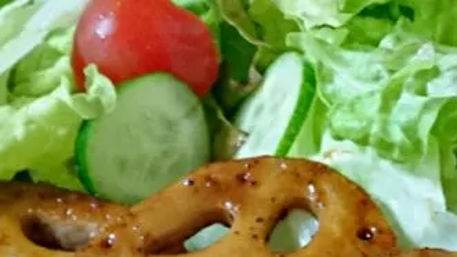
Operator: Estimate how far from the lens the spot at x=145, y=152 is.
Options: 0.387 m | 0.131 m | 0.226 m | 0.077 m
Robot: 0.387 m
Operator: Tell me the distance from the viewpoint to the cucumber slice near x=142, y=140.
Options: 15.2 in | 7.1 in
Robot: 15.2 in
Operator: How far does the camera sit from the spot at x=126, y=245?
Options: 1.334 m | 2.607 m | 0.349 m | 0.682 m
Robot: 0.349 m
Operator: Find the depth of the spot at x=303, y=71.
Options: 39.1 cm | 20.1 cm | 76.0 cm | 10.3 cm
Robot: 39.1 cm
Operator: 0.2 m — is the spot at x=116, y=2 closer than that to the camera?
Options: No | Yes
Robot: No
